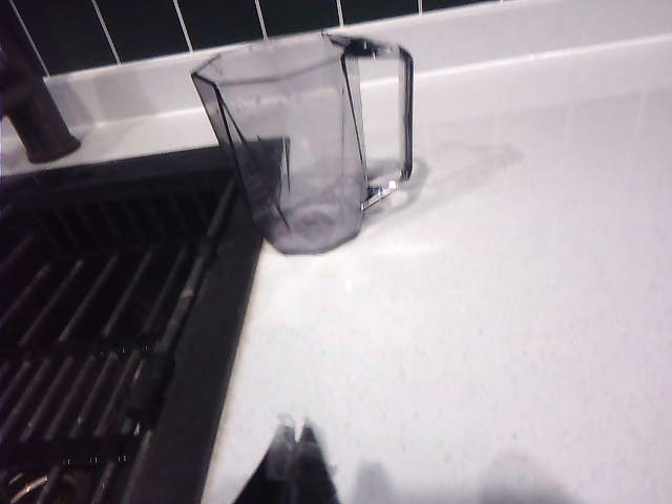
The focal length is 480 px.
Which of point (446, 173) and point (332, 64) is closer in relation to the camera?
point (332, 64)

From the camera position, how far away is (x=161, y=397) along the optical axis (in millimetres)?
207

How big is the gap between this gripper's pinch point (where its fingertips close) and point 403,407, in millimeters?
93

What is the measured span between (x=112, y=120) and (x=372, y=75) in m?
0.282

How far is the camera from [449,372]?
0.190 m

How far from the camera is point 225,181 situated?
0.379 m

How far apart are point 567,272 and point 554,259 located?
0.41 inches

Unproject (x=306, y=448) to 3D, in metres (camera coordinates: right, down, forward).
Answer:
(-0.006, 0.035, 0.086)

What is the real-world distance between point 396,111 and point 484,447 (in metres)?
0.325

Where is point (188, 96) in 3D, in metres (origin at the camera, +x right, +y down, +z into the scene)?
(-0.161, -0.162, 0.502)

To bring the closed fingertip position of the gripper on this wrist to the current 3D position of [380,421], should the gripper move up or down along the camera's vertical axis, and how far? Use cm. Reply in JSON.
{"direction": "down", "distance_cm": 2.6}

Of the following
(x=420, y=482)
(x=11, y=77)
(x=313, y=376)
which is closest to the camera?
(x=420, y=482)

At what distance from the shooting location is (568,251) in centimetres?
23.7

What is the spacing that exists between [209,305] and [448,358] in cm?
12.0

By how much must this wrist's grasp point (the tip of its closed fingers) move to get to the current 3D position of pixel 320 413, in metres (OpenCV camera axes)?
(0.001, 0.026, 0.089)

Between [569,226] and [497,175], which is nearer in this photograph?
[569,226]

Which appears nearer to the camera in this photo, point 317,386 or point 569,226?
point 317,386

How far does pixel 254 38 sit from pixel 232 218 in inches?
10.24

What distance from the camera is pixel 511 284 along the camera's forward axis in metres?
0.225

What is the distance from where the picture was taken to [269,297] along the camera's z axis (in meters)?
0.247

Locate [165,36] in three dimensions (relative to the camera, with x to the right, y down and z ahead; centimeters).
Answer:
(-17.7, -21.4, 48.0)

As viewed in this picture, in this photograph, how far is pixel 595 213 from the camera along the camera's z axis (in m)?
0.258

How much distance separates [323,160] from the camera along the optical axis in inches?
9.32

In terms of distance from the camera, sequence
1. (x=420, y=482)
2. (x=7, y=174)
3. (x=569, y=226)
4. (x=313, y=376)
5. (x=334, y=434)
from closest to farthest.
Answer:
(x=420, y=482) < (x=334, y=434) < (x=313, y=376) < (x=569, y=226) < (x=7, y=174)

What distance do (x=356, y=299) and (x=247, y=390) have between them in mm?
67

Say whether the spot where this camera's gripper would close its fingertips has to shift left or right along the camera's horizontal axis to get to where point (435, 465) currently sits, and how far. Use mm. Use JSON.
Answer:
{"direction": "right", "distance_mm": 40}

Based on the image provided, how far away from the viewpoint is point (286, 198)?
0.814 ft
